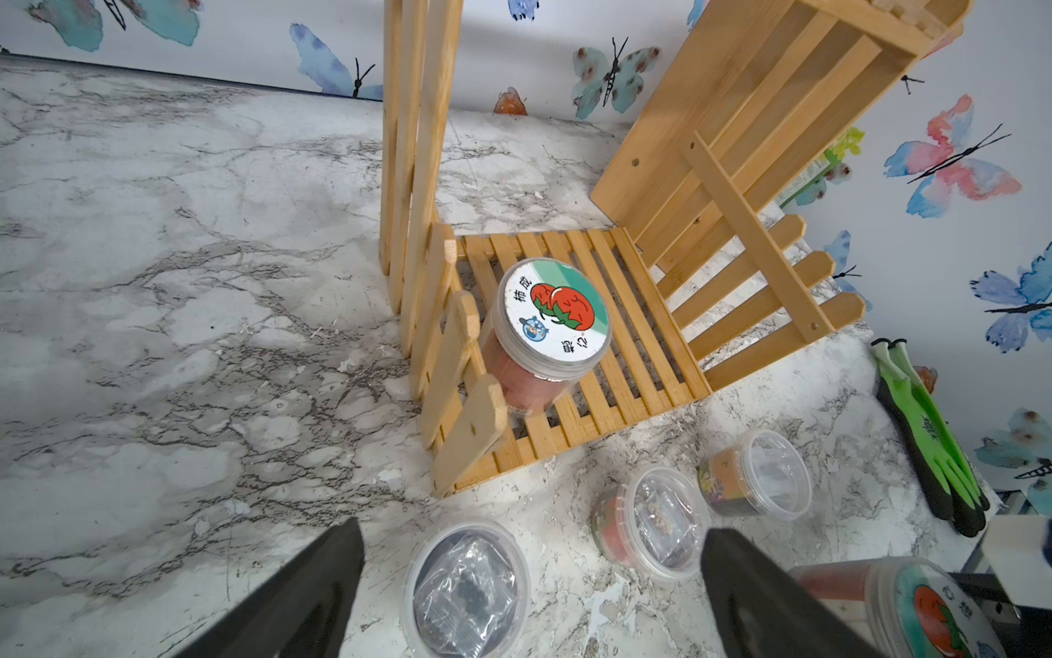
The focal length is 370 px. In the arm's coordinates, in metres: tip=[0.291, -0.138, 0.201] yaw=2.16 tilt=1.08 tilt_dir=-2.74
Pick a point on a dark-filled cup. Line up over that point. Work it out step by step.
Dark-filled cup: pixel (467, 588)
Where the gripper would land: (448, 569)
Offset right in the picture ≈ 0.011 m
Offset up in the picture ≈ -0.007 m
Picture right, in the arm's axes = (cos(yaw), sin(yaw)) = (cos(2.16), sin(2.16)) = (-0.556, 0.831)
Picture up, in the arm's axes = (-sin(yaw), cos(yaw)) = (-0.831, -0.556)
Move = offset right × picture right + offset up × picture up = 0.011 × (-0.556, 0.831) + (-0.007) × (-0.831, -0.556) = (0.000, 0.013) m
Goal = tip + move = (0.291, -0.138) + (0.000, 0.013) = (0.291, -0.125) m
Distance to move = √(0.000² + 0.013²) = 0.013 m
Lined up before the move (within 0.02 m)? 0.013 < 0.02, so yes
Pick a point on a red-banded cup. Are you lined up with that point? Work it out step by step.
Red-banded cup: pixel (647, 525)
Where the gripper would land: (448, 569)
Offset right in the picture ≈ 0.131 m
Offset up in the picture ≈ 0.027 m
Picture right, in the arm's axes = (cos(yaw), sin(yaw)) = (cos(2.16), sin(2.16)) = (-0.556, 0.831)
Picture up, in the arm's axes = (-sin(yaw), cos(yaw)) = (-0.831, -0.556)
Move = offset right × picture right + offset up × picture up = 0.131 × (-0.556, 0.831) + 0.027 × (-0.831, -0.556) = (-0.095, 0.094) m
Goal = tip + move = (0.291, -0.138) + (-0.095, 0.094) = (0.196, -0.044) m
Distance to move = √((-0.095)² + 0.094²) = 0.134 m
Lined up (within 0.02 m)? 0.134 ≥ 0.02, so no
